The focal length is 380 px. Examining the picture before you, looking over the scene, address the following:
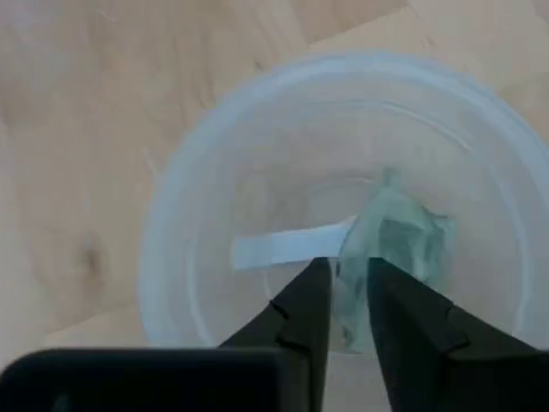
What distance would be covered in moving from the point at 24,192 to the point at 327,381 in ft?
0.498

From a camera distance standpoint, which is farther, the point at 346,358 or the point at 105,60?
the point at 105,60

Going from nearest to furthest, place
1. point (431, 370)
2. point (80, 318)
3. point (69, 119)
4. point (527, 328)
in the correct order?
point (431, 370), point (527, 328), point (80, 318), point (69, 119)

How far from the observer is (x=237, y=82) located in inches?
6.63

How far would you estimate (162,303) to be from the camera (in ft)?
0.494

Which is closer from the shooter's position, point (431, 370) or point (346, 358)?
point (431, 370)

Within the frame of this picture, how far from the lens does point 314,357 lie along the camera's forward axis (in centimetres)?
6.2

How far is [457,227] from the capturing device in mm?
134

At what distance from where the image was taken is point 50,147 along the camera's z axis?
178mm

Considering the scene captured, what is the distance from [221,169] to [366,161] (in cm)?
6.0

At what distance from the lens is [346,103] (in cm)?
15.4

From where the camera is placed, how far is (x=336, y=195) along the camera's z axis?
0.146 meters

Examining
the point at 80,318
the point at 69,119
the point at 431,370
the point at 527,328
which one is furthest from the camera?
the point at 69,119

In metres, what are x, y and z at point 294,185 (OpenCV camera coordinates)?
(0.008, -0.008, 0.151)

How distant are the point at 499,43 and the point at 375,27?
0.053 metres

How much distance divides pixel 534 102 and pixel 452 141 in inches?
1.53

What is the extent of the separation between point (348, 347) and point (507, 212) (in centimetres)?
7.7

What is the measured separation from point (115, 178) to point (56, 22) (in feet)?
0.293

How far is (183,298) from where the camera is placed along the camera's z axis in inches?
5.85

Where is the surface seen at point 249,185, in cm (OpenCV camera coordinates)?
(-1.0, -0.8, 15.4)

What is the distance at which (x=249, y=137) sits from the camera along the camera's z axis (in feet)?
0.523

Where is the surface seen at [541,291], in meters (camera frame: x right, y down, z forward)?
(0.095, 0.030, 0.124)

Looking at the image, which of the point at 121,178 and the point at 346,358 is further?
the point at 121,178
